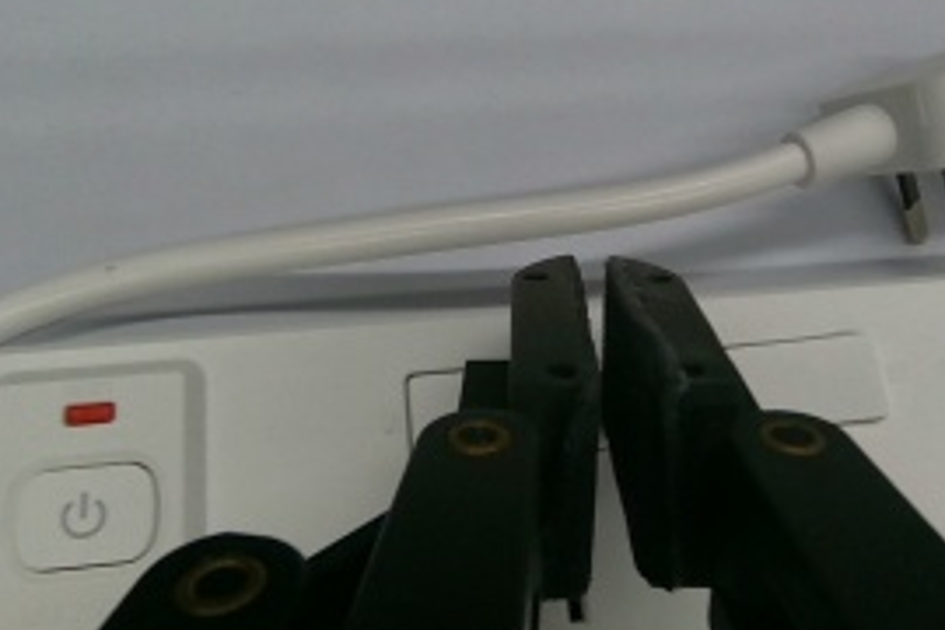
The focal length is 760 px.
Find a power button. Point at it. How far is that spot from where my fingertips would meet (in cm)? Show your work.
Where the fingertips would meet: pixel (607, 362), depth ≈ 11.2 cm
Power button: pixel (89, 505), depth ≈ 10.1 cm
Ahead = object depth - fingertip depth = 10.1 - 11.2 = -1.1 cm
Right of the fingertips ≈ -7.0 cm
Down from the fingertips ≈ 1.9 cm
Straight-line distance = √(ahead² + right² + down²) = √((-1.1)² + (-7.0)² + 1.9²) = 7.3 cm
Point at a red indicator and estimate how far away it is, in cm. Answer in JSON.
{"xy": [82, 414], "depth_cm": 10.4}
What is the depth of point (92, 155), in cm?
14.2
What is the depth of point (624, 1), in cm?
16.4
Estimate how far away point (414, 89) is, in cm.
15.3
